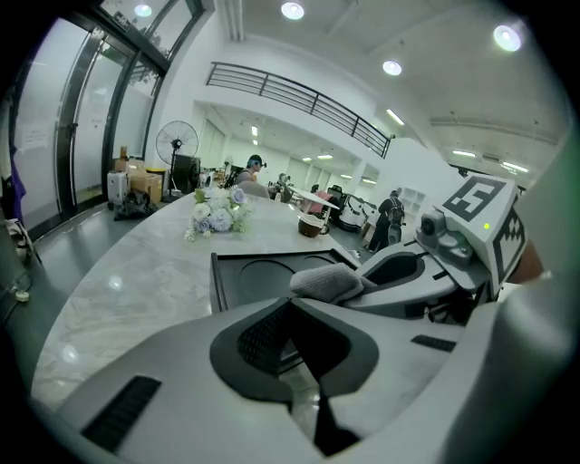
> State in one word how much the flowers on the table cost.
Unknown
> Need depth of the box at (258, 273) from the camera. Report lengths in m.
0.171
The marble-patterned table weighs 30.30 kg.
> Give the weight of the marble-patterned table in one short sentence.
The table weighs 30.30 kg.
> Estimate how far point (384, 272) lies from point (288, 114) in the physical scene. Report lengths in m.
3.982
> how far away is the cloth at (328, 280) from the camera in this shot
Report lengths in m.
0.110
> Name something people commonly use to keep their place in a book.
A bookmark
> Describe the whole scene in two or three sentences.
A gripper reaches over a pale marble-patterned table that holds a black tray, a grey cloth and a bunch of artificial-looking flowers. Behind it is a bright, white-walled room with people, a standing fan and some boxes near glass doors. A railing runs along an upper level, and round lights hang from the ceiling.
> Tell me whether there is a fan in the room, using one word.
Yes
